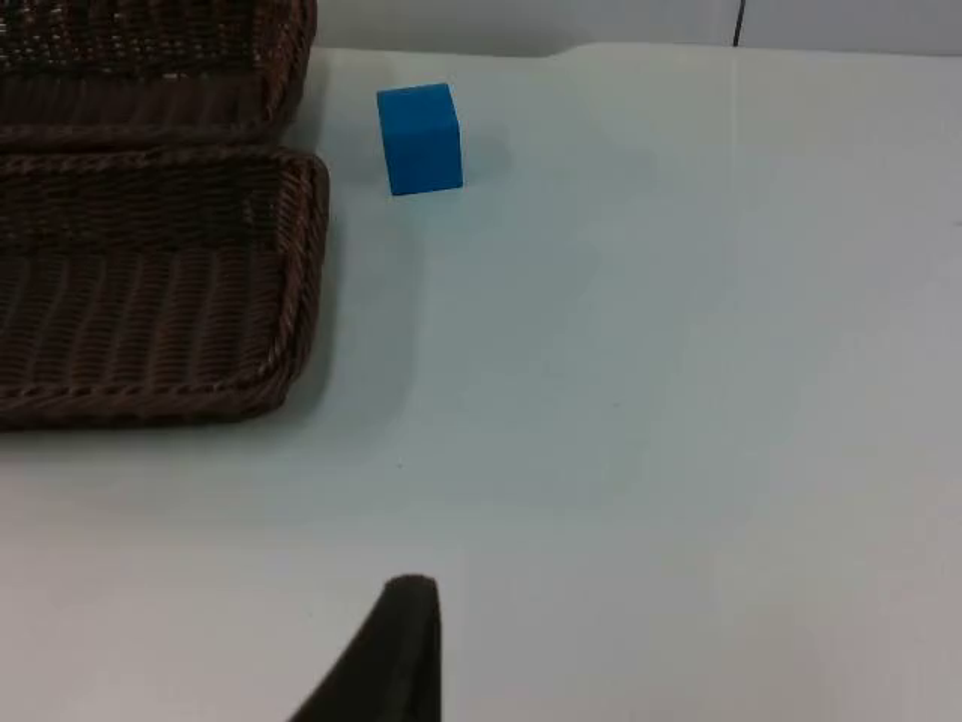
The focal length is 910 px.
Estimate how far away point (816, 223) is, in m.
0.584
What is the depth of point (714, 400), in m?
0.493
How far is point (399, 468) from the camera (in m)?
0.472
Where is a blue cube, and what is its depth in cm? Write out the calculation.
Location: (420, 139)
Opposite edges: (414, 86), (428, 192)
Apparent size = √((428 - 414)² + (192 - 86)²) = 107 px
True size ≈ 6.8 cm
Distance = focal length · true size / apparent size = 910 · 6.8 / 107 = 57.8 cm
